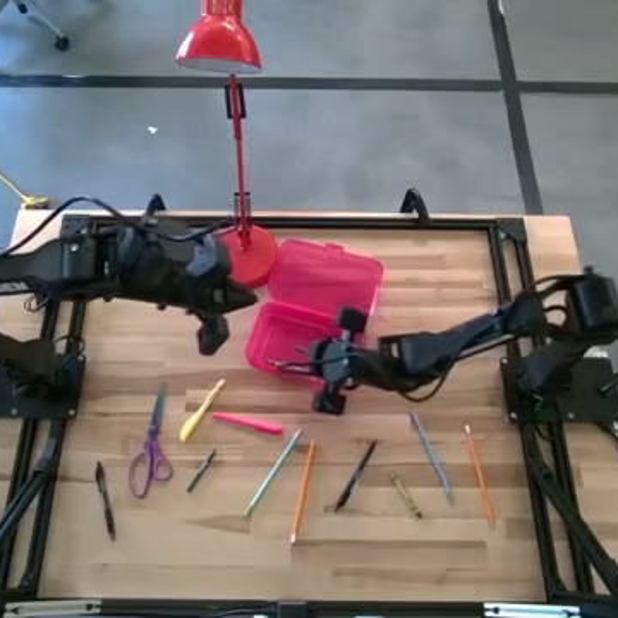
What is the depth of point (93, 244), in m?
0.657
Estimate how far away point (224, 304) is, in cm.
73.1
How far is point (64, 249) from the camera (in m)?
0.647
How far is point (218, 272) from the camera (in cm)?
69.2
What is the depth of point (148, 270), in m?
0.638
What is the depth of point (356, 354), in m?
0.802
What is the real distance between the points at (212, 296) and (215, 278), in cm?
3.6
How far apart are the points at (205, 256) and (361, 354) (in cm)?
27.0
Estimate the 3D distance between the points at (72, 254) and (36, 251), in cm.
4.8
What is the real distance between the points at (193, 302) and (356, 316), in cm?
33.2
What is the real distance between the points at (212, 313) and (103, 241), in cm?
16.1
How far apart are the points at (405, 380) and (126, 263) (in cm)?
43.2
